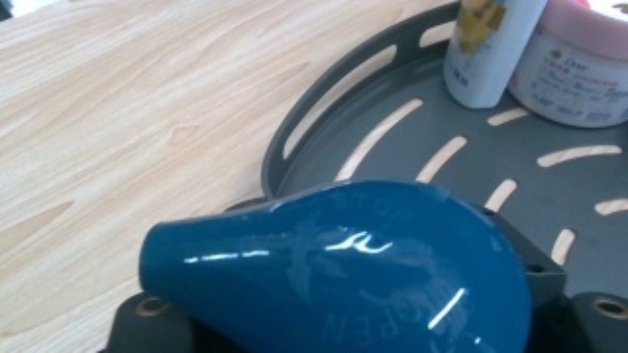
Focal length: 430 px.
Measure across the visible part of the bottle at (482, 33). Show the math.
True size: about 3.9 cm
Opposite edges: (458, 22), (520, 52)
Apparent size = sqrt((520 - 458)^2 + (52 - 22)^2) = 69 px
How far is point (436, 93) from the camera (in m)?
0.281
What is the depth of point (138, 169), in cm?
24.8
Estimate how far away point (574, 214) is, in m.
0.232
